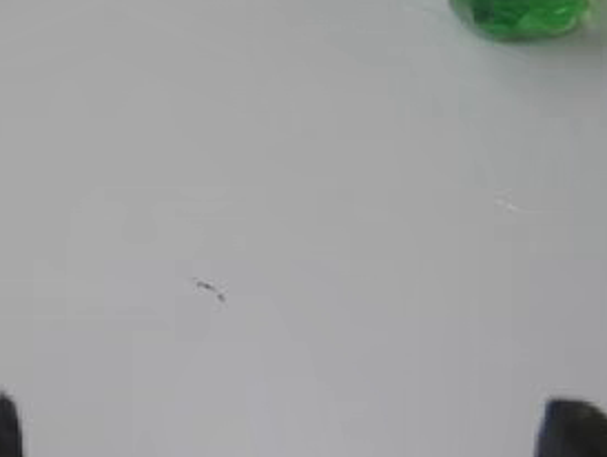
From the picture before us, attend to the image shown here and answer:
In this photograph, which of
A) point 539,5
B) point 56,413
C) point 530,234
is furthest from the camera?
point 539,5

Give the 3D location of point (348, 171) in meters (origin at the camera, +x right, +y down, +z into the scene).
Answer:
(0.018, -0.023, 0.433)

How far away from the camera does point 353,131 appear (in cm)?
44.6

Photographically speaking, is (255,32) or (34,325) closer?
(34,325)

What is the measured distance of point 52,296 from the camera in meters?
0.402

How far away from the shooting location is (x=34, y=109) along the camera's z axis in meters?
0.460

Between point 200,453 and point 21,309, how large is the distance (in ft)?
0.298

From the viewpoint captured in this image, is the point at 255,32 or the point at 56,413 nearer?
the point at 56,413

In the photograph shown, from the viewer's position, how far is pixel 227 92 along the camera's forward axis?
46.2 cm

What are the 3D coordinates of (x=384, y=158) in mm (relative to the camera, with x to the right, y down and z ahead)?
(32, -28, 437)

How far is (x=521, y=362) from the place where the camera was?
1.246 ft

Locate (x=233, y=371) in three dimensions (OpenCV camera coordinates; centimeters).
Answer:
(-2.4, 5.0, 38.1)

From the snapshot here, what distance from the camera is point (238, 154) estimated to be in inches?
17.35

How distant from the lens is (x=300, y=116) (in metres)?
0.452

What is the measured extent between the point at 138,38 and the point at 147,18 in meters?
0.013

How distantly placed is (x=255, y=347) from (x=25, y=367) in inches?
3.24

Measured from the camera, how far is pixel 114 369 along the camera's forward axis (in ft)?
1.257

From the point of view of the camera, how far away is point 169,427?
37.0 centimetres

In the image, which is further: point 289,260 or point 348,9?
point 348,9

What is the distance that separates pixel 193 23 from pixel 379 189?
12.7 cm

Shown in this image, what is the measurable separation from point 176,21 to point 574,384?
23.9cm

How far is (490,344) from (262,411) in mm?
83

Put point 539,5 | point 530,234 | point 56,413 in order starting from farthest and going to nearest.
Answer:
point 539,5 > point 530,234 > point 56,413
